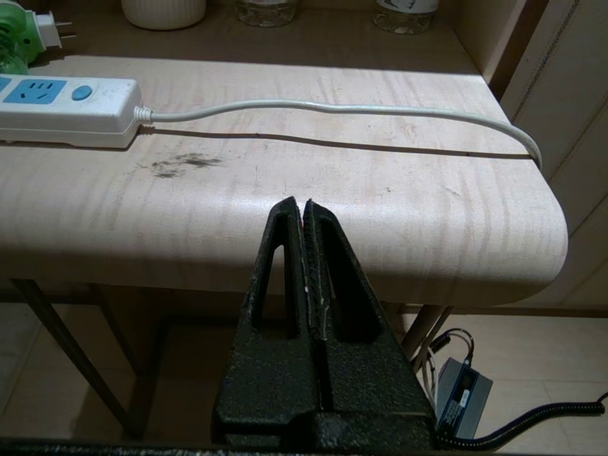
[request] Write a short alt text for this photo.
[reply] A dark gripper points at a pale wood-look table with a power strip and its cable on top.
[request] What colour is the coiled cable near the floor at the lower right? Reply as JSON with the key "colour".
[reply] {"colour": "black"}
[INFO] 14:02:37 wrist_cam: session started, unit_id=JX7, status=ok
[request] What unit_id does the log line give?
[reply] The unit_id is JX7.
[request] Give me the range from the camera to the spot at pixel (105,194). Give it in inches.
[reply] It's roughly 10.2 in from the lens.
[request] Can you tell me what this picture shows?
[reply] It shows a black two-fingered gripper in front of a light table with a rounded edge, with a power strip on the table, some containers at the back and a dark box with cables on the floor below.
[request] camera distance: the spot at pixel (101,339) less than the spot at pixel (49,142)?
[reply] no
[request] Give an estimate of the distance between the spot at pixel (101,339) and the power strip located at (14,107). Give it in inches.
[reply] Looks like 37.8 in.
